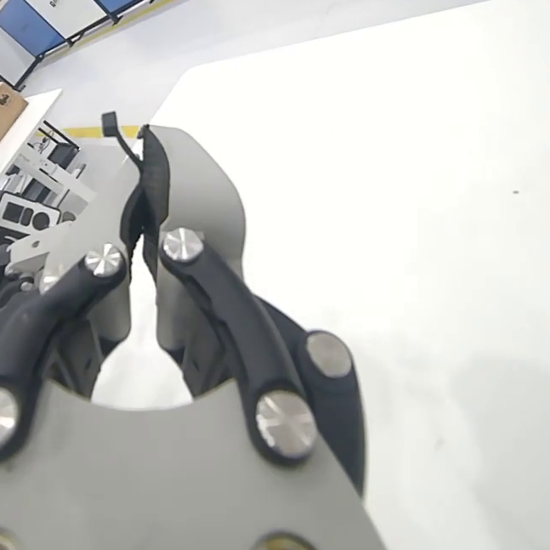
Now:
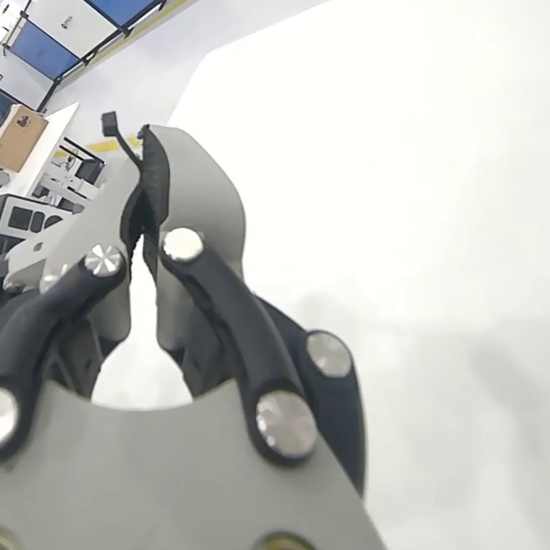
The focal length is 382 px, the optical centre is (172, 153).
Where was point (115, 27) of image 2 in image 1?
[104, 13]
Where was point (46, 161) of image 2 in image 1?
[23, 142]
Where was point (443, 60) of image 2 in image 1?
[383, 125]
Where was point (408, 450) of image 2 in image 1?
hidden
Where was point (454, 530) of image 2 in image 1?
hidden
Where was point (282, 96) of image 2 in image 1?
[254, 127]
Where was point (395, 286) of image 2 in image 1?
[318, 304]
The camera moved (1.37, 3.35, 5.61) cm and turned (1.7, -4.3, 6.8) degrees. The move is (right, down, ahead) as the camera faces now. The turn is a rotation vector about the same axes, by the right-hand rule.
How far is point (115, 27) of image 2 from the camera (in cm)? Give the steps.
In image 1: (104, 13)
Lens distortion: small
Without the rotation = (104, 13) rotated by (-1.7, 4.3, -6.8) degrees = (119, 34)
Parallax in y = 34 - 27 = 7 px, too small to triangulate
Estimated depth ≈ 396.6 cm
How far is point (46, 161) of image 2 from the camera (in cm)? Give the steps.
In image 1: (23, 142)
Lens distortion: small
Without the rotation = (23, 142) rotated by (-1.7, 4.3, -6.8) degrees = (55, 169)
Parallax in x = 55 - 46 = 9 px, too small to triangulate
Estimated depth ≈ 157.0 cm
